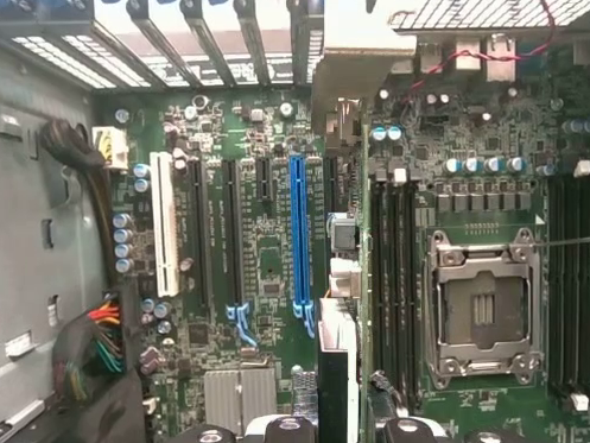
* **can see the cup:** false
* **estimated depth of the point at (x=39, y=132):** 23.4 cm
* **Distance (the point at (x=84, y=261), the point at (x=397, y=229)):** 18.5 cm
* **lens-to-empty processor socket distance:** 29.2 cm
